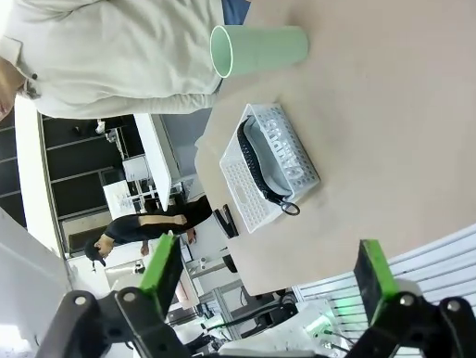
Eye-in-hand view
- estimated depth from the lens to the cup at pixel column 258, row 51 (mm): 486
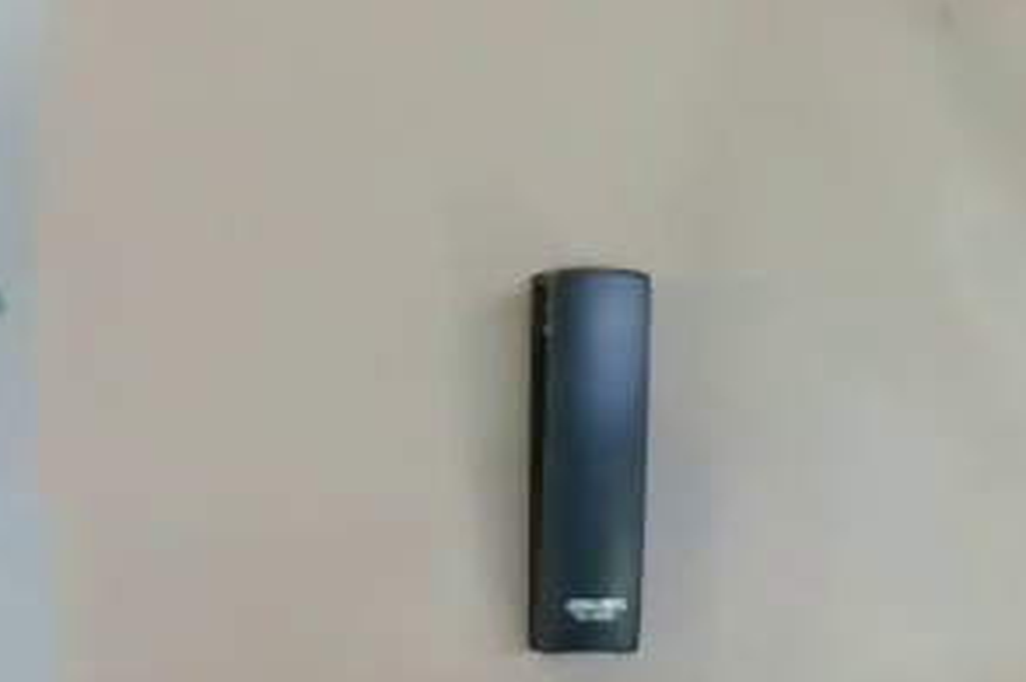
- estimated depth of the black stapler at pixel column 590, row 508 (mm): 353
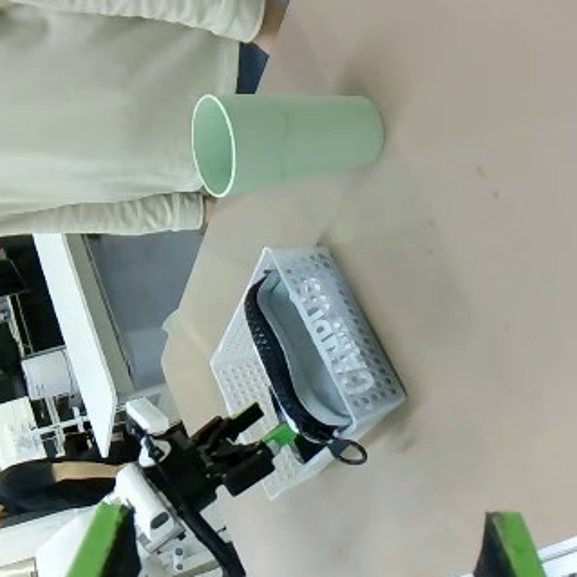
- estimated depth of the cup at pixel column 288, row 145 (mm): 487
